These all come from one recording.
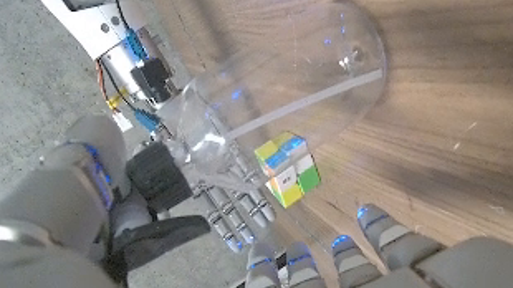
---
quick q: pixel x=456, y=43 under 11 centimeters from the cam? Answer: no
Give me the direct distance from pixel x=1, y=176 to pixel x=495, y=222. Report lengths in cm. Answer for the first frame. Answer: about 95.2 centimeters
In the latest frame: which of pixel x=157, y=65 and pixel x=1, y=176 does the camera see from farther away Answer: pixel x=1, y=176
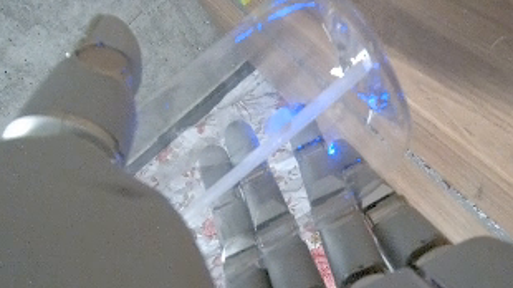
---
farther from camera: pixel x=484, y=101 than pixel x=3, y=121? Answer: no
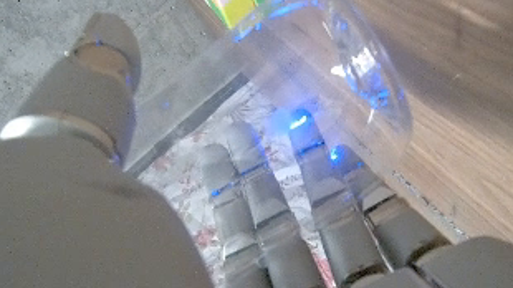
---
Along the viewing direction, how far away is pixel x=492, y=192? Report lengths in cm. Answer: about 19.2 centimeters
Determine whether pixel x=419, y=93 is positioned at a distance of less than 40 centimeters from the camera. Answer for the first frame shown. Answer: yes
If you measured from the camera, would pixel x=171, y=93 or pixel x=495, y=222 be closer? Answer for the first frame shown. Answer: pixel x=495, y=222
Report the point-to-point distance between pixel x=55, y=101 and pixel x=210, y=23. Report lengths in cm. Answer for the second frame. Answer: about 91.3 centimeters
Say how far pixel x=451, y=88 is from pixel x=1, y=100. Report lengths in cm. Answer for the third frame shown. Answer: about 89.5 centimeters
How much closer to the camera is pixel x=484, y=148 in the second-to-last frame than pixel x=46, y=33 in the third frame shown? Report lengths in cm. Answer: 61.3 centimeters
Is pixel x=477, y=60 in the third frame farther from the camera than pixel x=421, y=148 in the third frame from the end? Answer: no
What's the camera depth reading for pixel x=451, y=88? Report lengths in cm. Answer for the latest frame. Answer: about 17.1 centimeters
